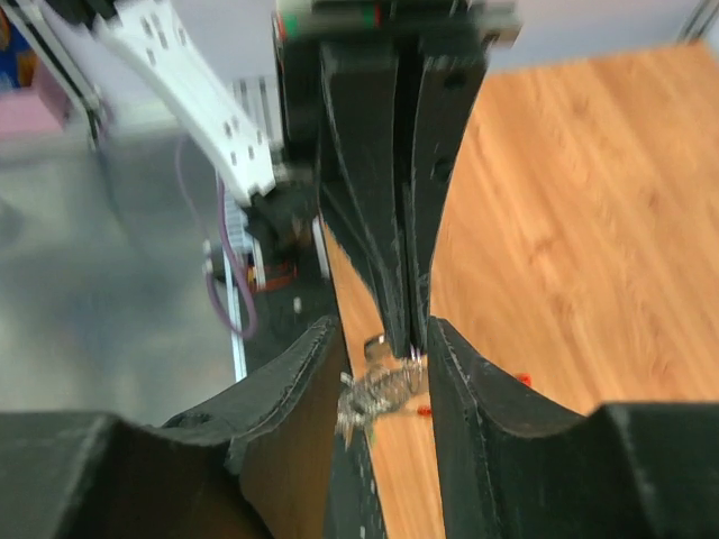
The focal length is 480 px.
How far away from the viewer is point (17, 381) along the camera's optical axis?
0.575m

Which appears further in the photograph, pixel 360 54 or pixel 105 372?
pixel 105 372

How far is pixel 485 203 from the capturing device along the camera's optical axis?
66.0 centimetres

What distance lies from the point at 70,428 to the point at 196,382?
1.862 feet

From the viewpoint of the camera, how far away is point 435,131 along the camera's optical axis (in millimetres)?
156

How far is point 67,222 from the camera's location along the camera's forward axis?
0.669m

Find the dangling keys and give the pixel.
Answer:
(376,392)

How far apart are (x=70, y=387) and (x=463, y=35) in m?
0.596

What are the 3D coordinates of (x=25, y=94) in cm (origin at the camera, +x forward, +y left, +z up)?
(67.7, 45.5, 23.9)

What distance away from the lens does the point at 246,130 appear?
483 mm

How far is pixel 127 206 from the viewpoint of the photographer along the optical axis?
67.8cm

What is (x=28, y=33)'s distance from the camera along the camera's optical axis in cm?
60.7

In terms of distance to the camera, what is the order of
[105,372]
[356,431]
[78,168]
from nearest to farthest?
[356,431] → [105,372] → [78,168]

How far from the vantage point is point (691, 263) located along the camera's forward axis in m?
0.608

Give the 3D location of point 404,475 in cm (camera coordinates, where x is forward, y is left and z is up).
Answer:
(51.3, -5.0, -22.0)

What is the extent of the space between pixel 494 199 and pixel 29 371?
61.7cm

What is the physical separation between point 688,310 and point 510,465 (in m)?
0.663

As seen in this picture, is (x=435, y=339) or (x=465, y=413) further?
(x=435, y=339)
